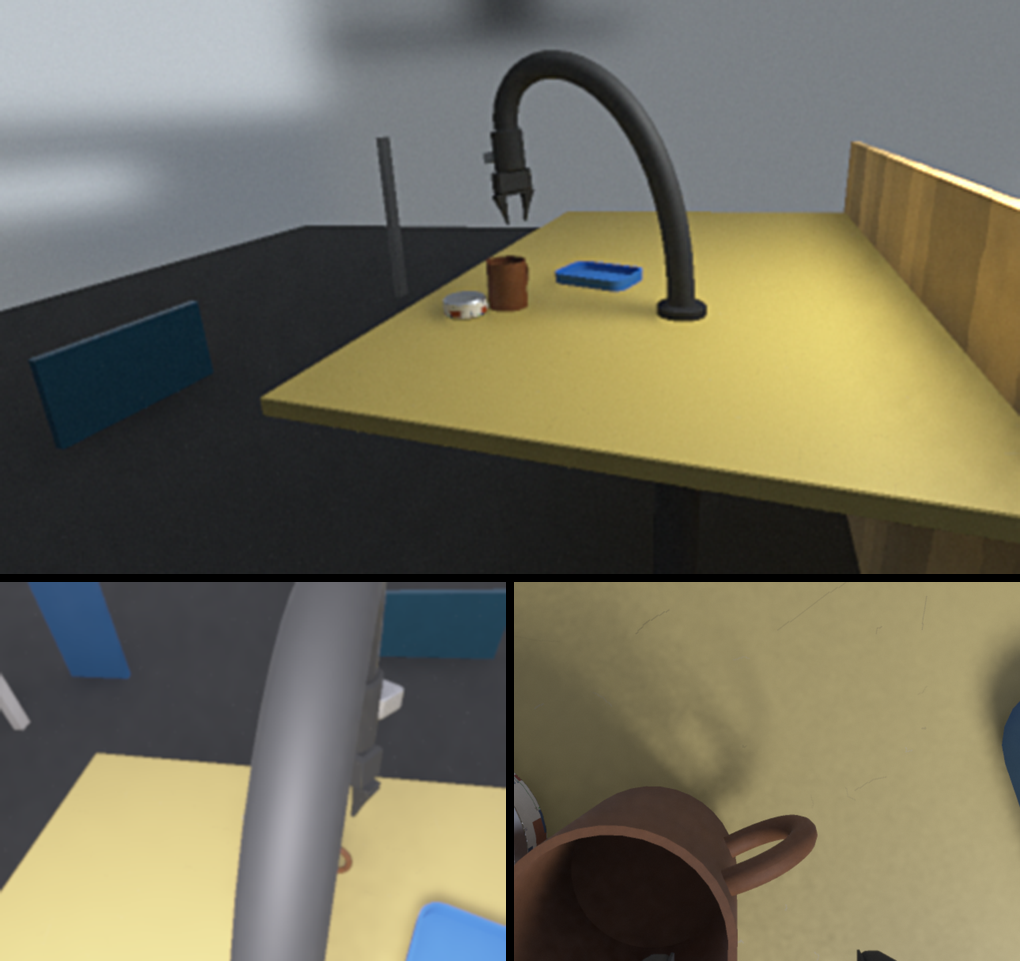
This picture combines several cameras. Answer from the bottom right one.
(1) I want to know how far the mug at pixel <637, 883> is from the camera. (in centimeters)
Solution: Seen from the camera, the mug at pixel <637, 883> lies at a depth of 27.8 cm.
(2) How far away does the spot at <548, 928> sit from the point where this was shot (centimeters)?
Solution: Relative to the camera, the spot at <548, 928> sits at a depth of 23.6 cm.
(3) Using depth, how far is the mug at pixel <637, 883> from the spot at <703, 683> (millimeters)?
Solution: Straight-line distance, the mug at pixel <637, 883> to the spot at <703, 683>: 98 mm.
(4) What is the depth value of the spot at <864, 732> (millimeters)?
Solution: The spot at <864, 732> has a depth from the camera of 281 mm.
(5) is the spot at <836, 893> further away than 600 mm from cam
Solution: No
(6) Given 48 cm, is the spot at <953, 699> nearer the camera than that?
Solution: Yes
